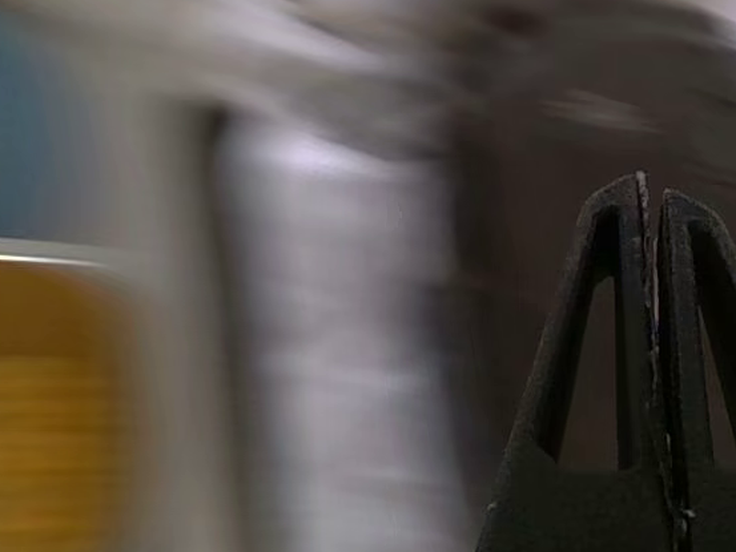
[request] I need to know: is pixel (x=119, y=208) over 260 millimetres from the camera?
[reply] yes
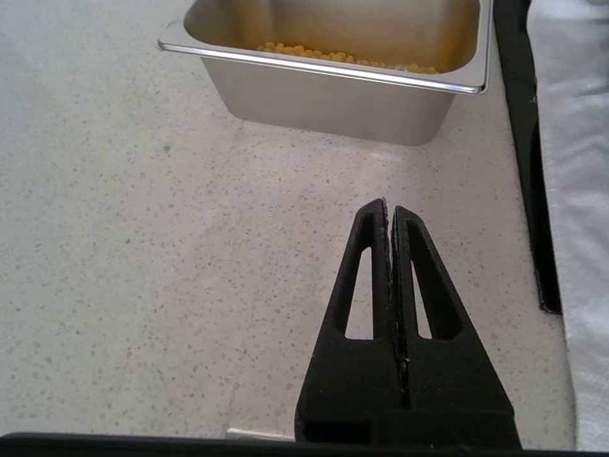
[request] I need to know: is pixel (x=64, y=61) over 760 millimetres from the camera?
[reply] no
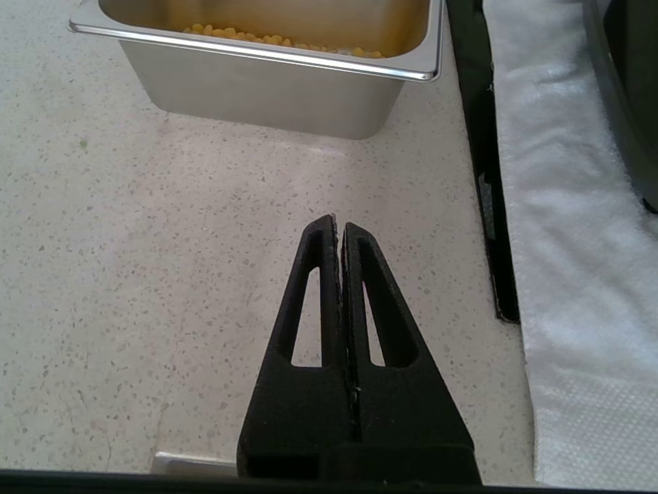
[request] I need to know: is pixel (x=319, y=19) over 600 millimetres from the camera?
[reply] no
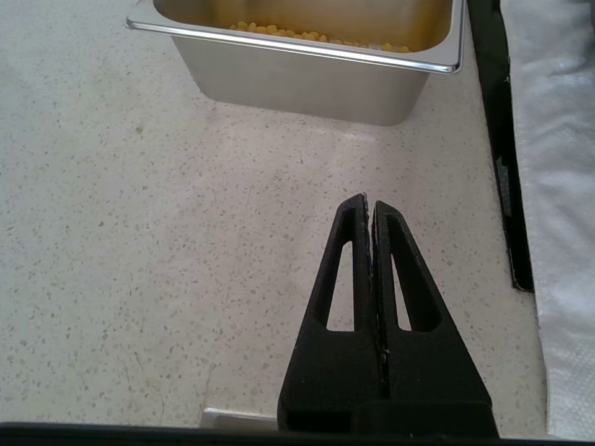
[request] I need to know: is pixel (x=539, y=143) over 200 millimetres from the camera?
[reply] yes
